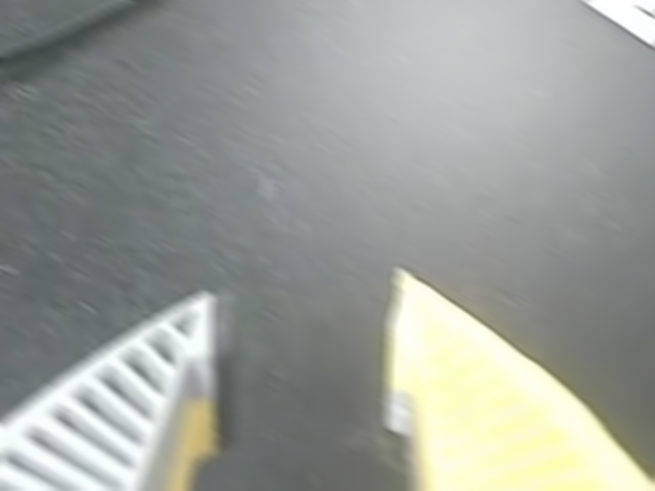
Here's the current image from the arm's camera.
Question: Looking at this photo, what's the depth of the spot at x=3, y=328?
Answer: 18.6 cm

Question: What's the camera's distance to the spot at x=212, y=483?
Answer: 17.9 cm

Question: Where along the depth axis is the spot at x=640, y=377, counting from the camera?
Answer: 20.4 cm

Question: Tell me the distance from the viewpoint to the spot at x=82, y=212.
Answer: 20.2 cm

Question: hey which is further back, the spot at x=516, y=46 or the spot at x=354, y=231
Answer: the spot at x=516, y=46

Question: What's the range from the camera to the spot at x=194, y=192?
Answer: 20.9 cm

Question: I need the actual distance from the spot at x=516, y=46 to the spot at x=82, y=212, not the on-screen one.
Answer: 11.7 cm

